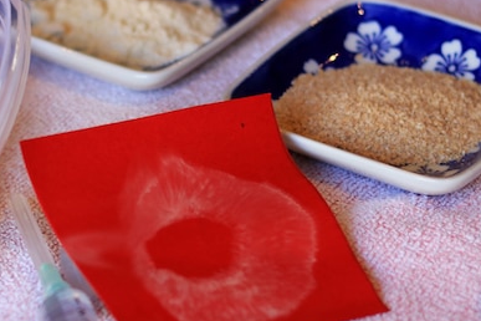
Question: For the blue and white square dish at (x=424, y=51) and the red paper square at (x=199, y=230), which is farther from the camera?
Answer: That's the blue and white square dish.

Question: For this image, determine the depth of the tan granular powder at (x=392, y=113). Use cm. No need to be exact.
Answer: Its depth is about 39 centimetres.

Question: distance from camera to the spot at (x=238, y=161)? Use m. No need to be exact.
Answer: The camera is 0.38 metres from the spot at (x=238, y=161).

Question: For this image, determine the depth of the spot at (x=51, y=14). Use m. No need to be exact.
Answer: Its depth is about 0.46 metres.

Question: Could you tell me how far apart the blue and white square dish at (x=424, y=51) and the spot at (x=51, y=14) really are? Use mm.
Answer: That's roughly 125 millimetres.

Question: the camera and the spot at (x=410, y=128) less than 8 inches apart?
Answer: no

